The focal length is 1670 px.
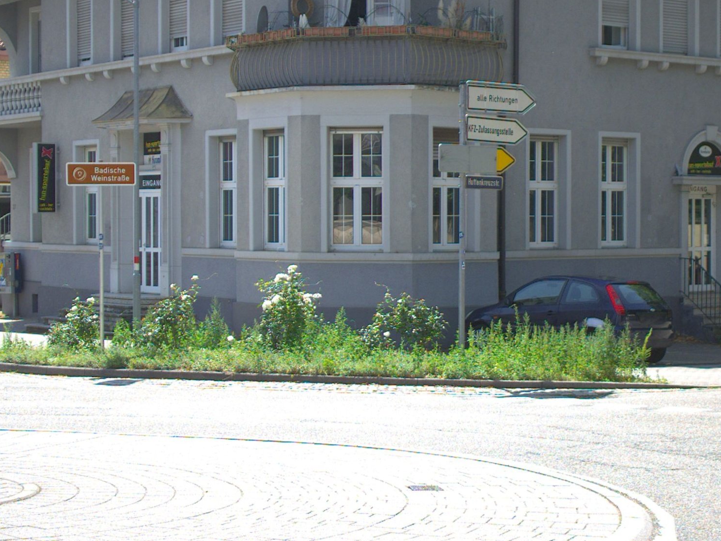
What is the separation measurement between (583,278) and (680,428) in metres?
11.9

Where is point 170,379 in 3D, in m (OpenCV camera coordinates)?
(-2.47, 1.41, 21.72)

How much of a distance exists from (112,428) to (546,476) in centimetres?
530

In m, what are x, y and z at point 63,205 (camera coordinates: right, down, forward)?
(-6.80, -1.46, 38.21)

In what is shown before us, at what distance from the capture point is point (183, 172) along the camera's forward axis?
34129 millimetres

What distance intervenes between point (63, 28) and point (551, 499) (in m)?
30.1

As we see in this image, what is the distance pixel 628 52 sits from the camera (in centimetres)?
3319

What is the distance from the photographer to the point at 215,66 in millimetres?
33551

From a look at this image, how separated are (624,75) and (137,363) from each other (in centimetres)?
1461

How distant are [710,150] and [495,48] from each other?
693 centimetres

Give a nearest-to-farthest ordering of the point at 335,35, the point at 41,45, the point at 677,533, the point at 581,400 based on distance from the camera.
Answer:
the point at 677,533
the point at 581,400
the point at 335,35
the point at 41,45

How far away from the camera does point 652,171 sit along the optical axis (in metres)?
34.0

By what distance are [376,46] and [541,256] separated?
18.1 ft

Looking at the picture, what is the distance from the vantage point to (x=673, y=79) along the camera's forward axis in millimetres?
34270

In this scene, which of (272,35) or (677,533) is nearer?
(677,533)

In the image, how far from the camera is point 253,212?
3308 centimetres

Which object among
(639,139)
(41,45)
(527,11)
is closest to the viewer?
(527,11)

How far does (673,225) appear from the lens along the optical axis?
1355 inches

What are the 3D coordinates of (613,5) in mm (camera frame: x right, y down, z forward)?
(5017, -5221, 33103)

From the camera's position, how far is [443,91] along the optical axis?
29.4 m

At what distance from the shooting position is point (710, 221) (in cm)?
3553

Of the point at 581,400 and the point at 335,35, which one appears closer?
the point at 581,400

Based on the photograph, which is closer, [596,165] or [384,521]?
[384,521]
